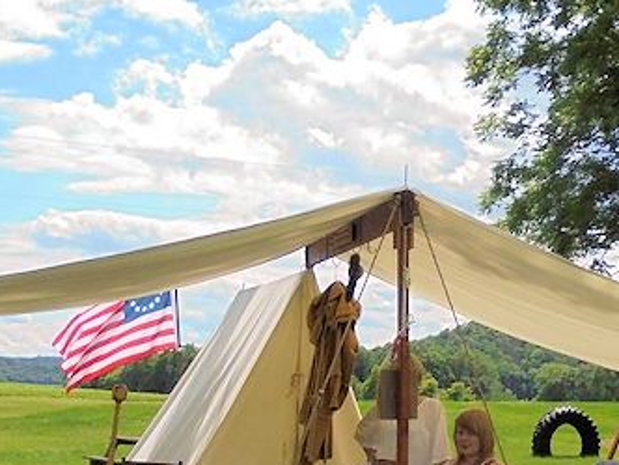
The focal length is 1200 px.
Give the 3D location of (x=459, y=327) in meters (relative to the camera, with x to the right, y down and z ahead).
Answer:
(0.69, 0.44, 5.49)

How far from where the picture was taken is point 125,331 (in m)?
9.24

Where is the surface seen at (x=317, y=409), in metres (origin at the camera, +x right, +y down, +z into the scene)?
(0.04, 0.84, 5.61)

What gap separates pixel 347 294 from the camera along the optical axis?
18.7 ft

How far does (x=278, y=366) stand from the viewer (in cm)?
633

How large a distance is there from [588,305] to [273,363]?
1938mm

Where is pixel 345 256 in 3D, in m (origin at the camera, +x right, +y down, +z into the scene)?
(0.18, 0.13, 5.97)

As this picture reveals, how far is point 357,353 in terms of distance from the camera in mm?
5897

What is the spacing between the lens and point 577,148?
43.7 feet

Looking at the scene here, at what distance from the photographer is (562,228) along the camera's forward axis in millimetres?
13165

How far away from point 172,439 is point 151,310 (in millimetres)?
2883

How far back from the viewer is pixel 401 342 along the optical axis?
483 centimetres

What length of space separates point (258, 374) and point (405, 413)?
1694 millimetres

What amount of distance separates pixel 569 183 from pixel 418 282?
7590 millimetres

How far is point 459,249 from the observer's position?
5.01 meters

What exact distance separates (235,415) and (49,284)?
1.68 metres

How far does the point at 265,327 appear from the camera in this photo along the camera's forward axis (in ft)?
21.0
